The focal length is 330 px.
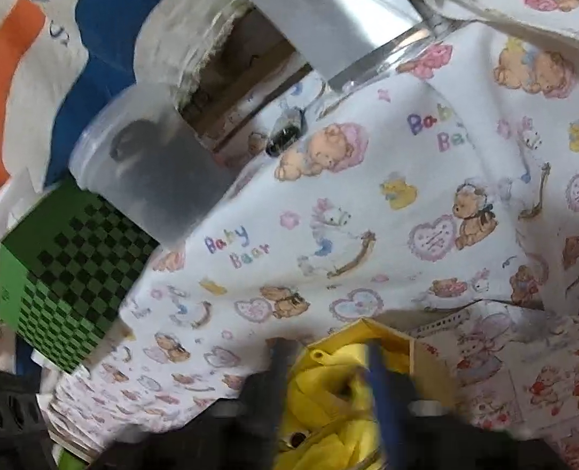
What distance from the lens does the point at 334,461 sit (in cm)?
14.1

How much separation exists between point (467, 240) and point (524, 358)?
7.5 centimetres

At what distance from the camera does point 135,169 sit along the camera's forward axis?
0.652ft

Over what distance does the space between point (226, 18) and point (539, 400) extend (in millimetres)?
283

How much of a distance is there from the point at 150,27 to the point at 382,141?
0.17 metres

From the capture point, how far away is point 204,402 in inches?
12.77

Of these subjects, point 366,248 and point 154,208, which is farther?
point 154,208

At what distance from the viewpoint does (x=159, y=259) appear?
0.24 m

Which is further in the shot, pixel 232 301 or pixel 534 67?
pixel 232 301

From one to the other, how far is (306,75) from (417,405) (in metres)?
0.23

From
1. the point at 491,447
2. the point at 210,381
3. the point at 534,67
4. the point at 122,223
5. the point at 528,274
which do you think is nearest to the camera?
the point at 491,447

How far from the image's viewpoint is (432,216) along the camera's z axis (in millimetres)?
156

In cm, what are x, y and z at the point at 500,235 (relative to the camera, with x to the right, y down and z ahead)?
(11.8, -0.2, 15.7)

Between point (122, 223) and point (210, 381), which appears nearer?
point (210, 381)

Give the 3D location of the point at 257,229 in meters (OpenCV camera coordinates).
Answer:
(-0.017, -0.003, 0.179)

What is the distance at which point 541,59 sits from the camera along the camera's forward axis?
0.10 m

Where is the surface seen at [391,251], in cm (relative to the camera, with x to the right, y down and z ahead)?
(5.4, 0.8, 16.7)

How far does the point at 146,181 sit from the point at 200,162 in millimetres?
40

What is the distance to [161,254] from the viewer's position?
25.5 cm

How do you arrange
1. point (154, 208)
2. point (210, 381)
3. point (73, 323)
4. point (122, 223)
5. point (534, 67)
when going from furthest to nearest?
point (122, 223) → point (210, 381) → point (73, 323) → point (154, 208) → point (534, 67)

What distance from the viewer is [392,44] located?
158 millimetres

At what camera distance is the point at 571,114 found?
10.7cm

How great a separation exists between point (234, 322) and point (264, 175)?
120 millimetres
